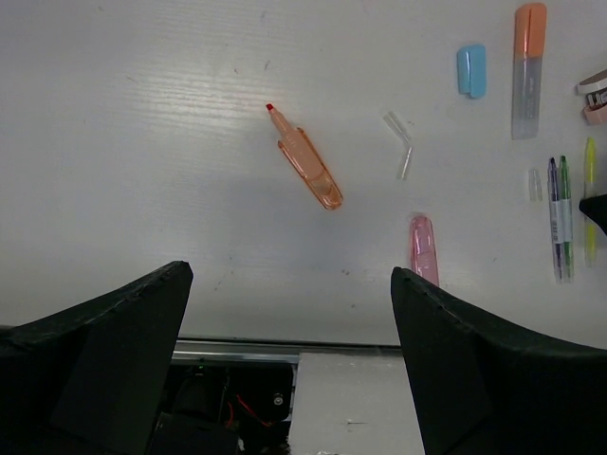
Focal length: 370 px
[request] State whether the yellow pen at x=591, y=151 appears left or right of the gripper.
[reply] I'd say right.
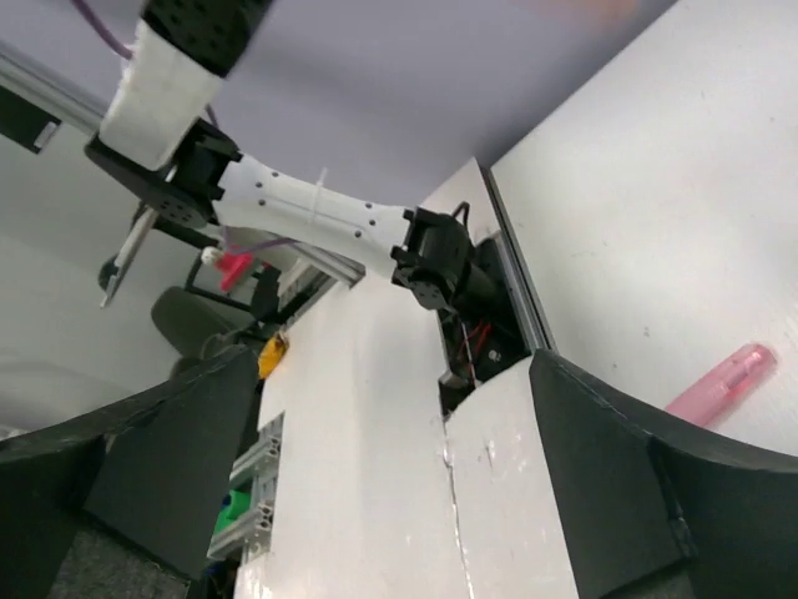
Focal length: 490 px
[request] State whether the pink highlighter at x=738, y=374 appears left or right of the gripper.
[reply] I'd say right.
